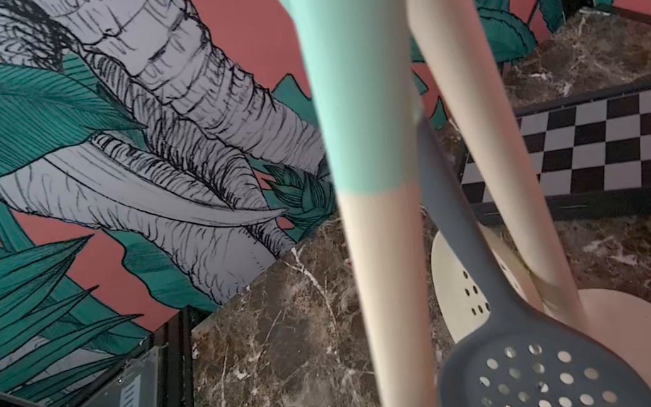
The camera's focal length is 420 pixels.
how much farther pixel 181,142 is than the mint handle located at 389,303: 481 mm.
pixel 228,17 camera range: 503 mm.
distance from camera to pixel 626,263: 331 mm.
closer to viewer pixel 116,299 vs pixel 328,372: Pixel 328,372.
